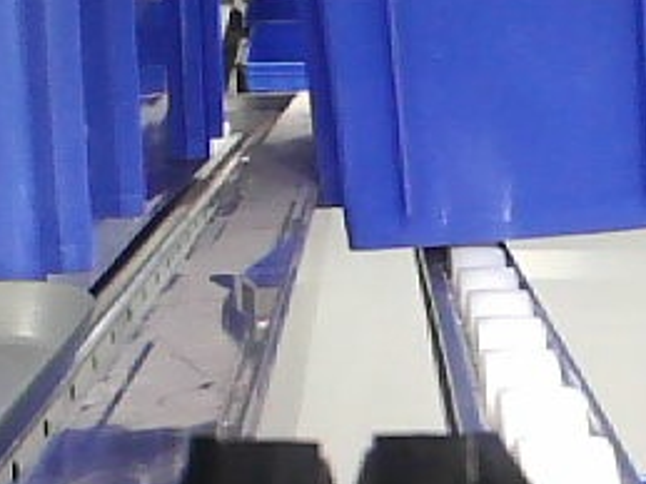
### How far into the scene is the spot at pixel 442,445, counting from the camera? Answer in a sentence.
The spot at pixel 442,445 sits 10.7 centimetres from the camera.

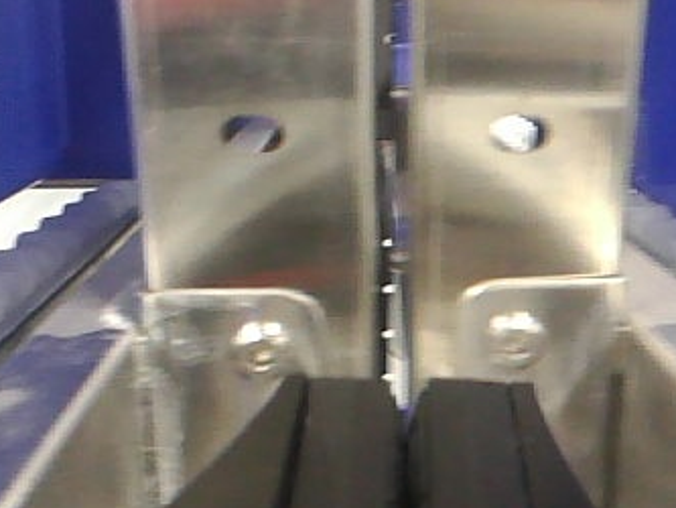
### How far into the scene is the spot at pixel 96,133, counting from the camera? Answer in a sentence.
The spot at pixel 96,133 sits 57.9 centimetres from the camera.

